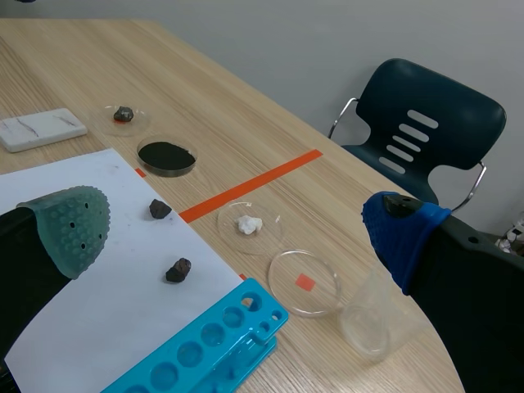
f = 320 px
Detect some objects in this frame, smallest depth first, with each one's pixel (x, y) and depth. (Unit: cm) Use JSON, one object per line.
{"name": "blue test tube rack", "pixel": [217, 351], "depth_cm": 23.7}
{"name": "white paper sheet", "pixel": [106, 320], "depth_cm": 29.9}
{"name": "clear plastic cup", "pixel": [378, 319], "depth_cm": 30.7}
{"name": "dark rock", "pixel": [179, 271], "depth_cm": 33.6}
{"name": "clear petri dish", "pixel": [301, 281], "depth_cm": 39.4}
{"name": "dark rock", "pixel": [159, 210], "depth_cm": 39.6}
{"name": "white cotton ball", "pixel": [247, 224], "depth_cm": 42.1}
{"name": "clear petri dish", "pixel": [268, 239], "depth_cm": 42.8}
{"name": "clear petri dish", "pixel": [161, 155], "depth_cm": 48.3}
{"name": "dark rock", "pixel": [124, 114], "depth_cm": 52.0}
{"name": "clear petri dish", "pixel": [141, 121], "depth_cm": 54.1}
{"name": "dark green chair", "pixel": [420, 119], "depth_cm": 112.1}

